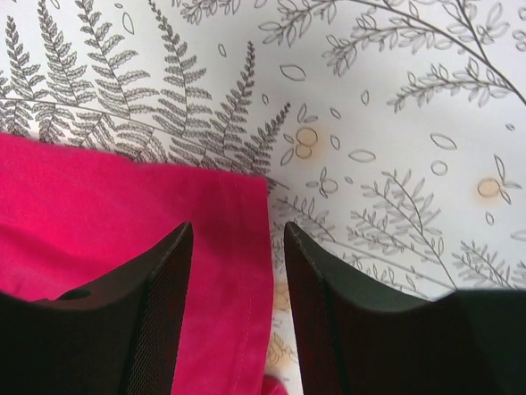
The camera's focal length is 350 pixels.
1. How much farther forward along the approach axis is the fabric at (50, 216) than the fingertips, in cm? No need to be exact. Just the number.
2
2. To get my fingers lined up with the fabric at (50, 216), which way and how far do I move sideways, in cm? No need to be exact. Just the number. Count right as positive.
-9
